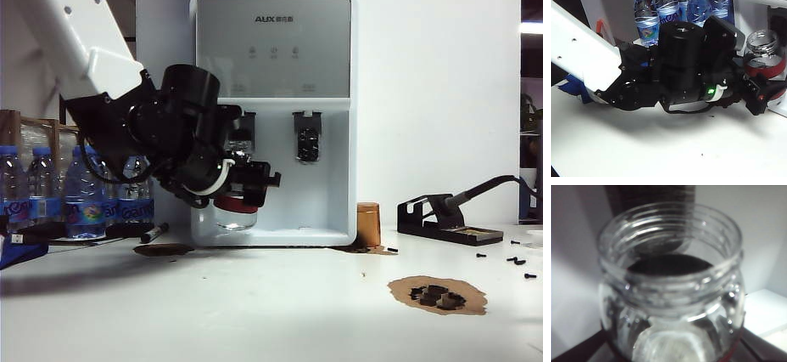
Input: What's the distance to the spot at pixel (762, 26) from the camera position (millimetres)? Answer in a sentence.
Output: The camera is 520mm from the spot at pixel (762, 26).
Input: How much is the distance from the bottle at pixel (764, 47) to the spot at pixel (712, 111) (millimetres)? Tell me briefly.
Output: About 177mm apart.
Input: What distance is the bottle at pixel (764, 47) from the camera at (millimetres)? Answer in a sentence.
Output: The bottle at pixel (764, 47) sits about 482mm away.
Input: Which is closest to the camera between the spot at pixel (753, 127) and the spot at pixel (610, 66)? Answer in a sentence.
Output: The nearer one is the spot at pixel (610, 66).
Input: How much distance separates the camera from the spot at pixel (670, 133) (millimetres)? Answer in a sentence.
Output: I'd estimate 586mm.
